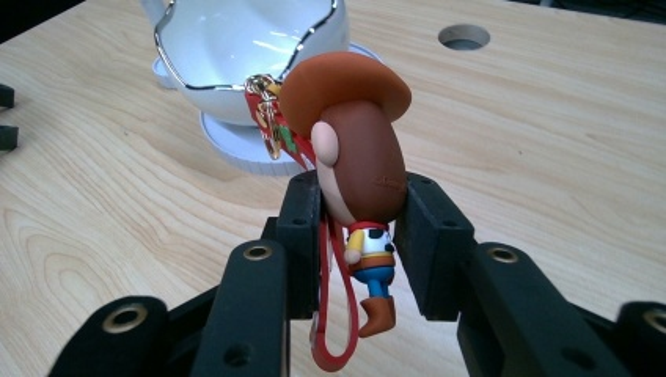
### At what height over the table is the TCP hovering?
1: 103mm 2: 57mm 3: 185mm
1

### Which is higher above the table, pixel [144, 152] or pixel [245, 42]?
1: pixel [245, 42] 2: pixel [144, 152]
1

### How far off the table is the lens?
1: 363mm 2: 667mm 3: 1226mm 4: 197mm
4

